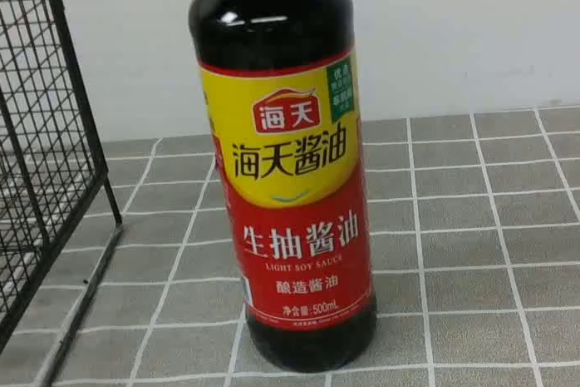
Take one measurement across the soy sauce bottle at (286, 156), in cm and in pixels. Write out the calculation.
Physical span ≈ 5.9 cm
Edge pixels: (216, 162), (361, 150)
Span in the image = √((361 - 216)² + (162 - 150)²) = 145 px
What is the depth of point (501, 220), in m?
0.479
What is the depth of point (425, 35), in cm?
57.4
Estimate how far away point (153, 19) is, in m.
0.565
